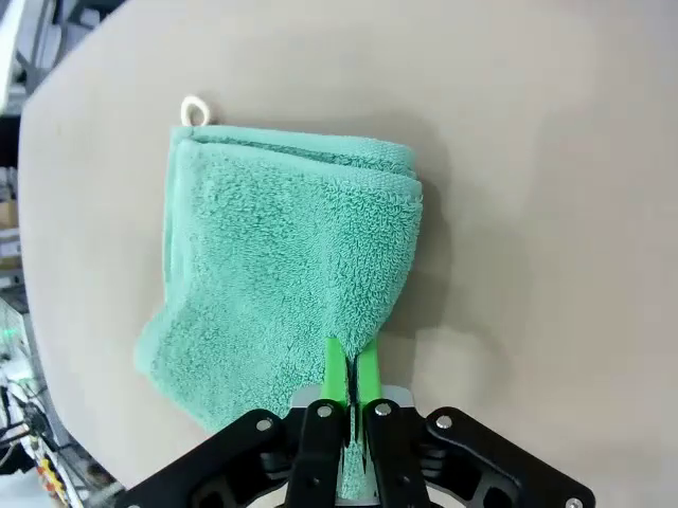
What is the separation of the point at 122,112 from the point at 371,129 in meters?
0.238

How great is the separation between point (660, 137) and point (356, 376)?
152 mm

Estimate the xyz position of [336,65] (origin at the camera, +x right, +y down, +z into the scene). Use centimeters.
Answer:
(-0.2, -9.7, 17.6)

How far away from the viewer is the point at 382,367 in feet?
0.615

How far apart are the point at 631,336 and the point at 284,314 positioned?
15.5 centimetres

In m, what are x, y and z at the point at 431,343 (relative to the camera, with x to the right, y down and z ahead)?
(0.043, 0.039, 0.173)

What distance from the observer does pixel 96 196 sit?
12.49 inches

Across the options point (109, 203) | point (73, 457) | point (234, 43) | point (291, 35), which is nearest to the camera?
point (291, 35)

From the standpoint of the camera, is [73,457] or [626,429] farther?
[73,457]

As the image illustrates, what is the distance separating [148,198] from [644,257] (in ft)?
1.018

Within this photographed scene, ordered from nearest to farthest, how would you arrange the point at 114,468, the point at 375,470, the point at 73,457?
the point at 375,470 → the point at 114,468 → the point at 73,457

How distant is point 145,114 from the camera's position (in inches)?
10.25

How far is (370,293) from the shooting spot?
138mm

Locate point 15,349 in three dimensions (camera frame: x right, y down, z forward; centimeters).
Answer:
(-142.9, 40.0, 122.6)

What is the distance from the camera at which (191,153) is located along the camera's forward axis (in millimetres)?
200

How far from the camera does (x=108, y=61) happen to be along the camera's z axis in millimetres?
289

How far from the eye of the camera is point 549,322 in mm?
144

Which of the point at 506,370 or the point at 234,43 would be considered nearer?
the point at 506,370

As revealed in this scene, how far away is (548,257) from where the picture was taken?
0.464 ft

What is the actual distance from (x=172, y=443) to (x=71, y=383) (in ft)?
0.894

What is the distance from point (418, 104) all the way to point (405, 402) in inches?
4.85

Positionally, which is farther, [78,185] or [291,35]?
[78,185]

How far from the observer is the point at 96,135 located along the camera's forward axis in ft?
1.013
